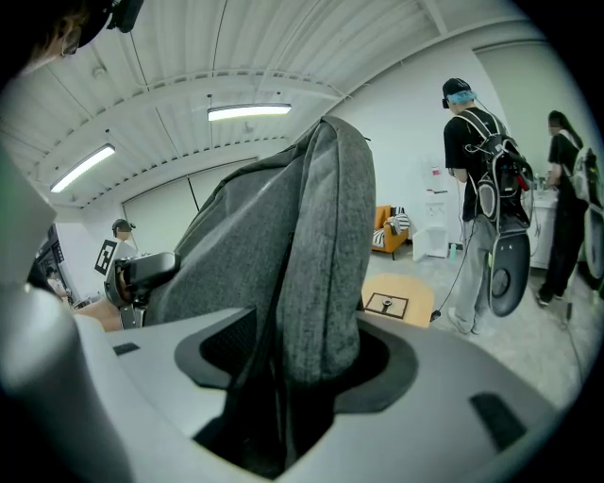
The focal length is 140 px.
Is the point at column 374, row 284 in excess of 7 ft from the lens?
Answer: No.
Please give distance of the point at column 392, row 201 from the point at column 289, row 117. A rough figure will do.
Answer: Approximately 8 ft.
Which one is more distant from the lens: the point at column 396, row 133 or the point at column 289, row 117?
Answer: The farther one is the point at column 289, row 117.
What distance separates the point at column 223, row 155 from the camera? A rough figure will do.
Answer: Depth: 8 ft.
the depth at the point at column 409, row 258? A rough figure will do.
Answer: Roughly 5 ft.
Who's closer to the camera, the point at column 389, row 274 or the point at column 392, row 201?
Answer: The closer one is the point at column 389, row 274.
